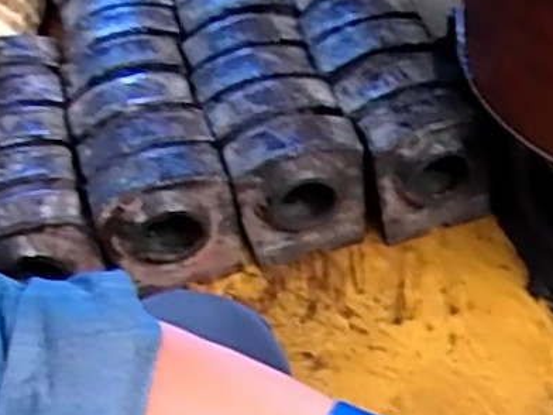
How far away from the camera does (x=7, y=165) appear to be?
98.9 cm

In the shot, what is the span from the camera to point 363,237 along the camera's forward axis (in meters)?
1.045

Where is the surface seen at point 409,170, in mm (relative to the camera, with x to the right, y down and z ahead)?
(158, -43, 950)

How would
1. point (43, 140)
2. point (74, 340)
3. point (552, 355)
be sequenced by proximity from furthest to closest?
1. point (43, 140)
2. point (552, 355)
3. point (74, 340)

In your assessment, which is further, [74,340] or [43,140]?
[43,140]

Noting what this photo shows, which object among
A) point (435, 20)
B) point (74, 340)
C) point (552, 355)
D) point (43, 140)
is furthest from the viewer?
point (435, 20)

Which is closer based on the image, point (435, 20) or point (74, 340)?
point (74, 340)

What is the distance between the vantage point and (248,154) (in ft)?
3.126

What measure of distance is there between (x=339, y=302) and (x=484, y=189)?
23.0 centimetres

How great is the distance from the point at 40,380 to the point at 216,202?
0.626 metres

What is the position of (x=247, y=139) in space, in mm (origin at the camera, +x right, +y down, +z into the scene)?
(-33, -80, 978)

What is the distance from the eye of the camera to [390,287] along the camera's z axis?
0.997 m

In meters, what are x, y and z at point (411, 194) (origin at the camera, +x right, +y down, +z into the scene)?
(0.164, -0.016, 0.979)

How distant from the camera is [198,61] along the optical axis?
1105 millimetres

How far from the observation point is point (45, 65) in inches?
44.77

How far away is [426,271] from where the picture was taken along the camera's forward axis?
3.289ft

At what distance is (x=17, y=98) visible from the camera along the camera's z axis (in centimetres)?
108.0

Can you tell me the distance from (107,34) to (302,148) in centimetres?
38.1

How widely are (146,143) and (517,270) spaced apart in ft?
1.553

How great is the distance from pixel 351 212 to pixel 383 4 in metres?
0.291

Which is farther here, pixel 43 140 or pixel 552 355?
pixel 43 140

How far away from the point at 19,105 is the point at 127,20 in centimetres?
20.1

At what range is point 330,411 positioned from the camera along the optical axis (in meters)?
0.343
